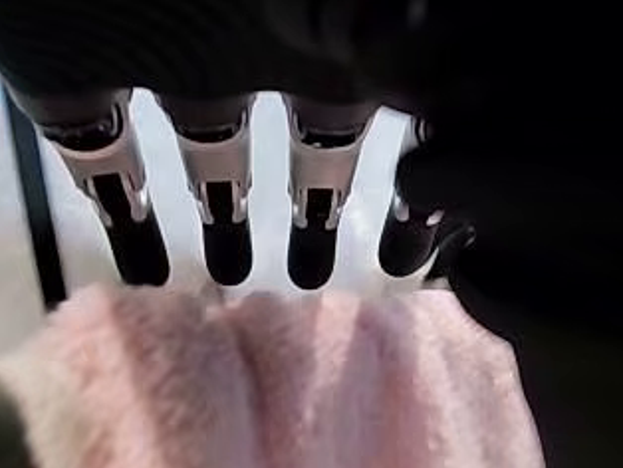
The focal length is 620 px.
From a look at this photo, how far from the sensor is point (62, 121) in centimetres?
11.6

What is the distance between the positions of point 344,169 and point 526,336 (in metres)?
0.085

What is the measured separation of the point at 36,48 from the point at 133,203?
6.2 cm

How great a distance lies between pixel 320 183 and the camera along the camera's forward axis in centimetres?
15.5

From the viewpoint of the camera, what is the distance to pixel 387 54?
0.228 ft

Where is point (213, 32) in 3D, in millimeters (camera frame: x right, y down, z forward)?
(-13, -25, 87)

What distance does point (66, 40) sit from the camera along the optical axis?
0.091 metres

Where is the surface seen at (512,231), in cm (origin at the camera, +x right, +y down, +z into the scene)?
(2.2, 0.0, 7.0)

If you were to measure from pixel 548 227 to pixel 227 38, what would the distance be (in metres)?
0.048

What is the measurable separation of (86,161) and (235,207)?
39mm

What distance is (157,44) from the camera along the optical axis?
90mm

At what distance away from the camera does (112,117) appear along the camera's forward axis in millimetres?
128

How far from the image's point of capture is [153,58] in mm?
93

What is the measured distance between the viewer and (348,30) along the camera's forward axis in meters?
0.071

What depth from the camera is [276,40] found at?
8.7 cm

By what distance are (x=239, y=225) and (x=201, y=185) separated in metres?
0.016

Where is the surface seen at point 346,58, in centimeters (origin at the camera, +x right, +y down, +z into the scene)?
(0.4, -1.9, 7.5)
